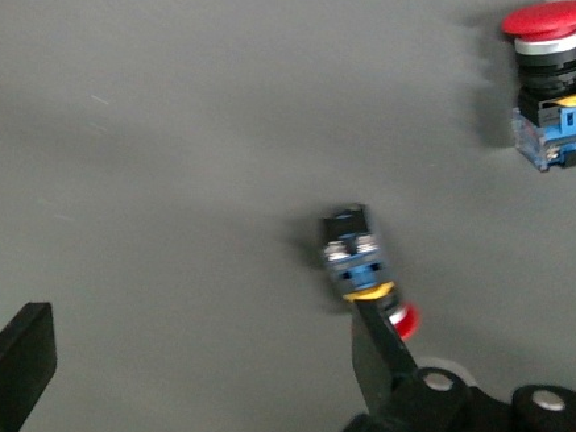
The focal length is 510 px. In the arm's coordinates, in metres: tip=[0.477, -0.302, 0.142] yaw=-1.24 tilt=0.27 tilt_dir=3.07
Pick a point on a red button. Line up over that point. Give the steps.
Red button: pixel (365, 269)
Spot straight below the gripper: (246, 162)
Offset right in the picture ~ 0.069 m
Offset up in the picture ~ -0.049 m
Picture right, in the arm's axes = (cos(yaw), sin(yaw)) = (cos(-1.24), sin(-1.24)) = (0.325, -0.946)
Picture up, in the arm's axes = (-sin(yaw), cos(yaw)) = (0.946, 0.325)
Move = offset right * picture right + offset up * picture up = 0.069 * (0.325, -0.946) + (-0.049) * (0.946, 0.325) = (-0.024, -0.081) m
Target = tip + move = (0.477, -0.302) + (-0.024, -0.081) = (0.453, -0.383) m
Distance to move = sqrt((-0.024)**2 + (-0.081)**2) = 0.084 m
Lined up to begin with (within 0.02 m)? 0.084 >= 0.02, so no
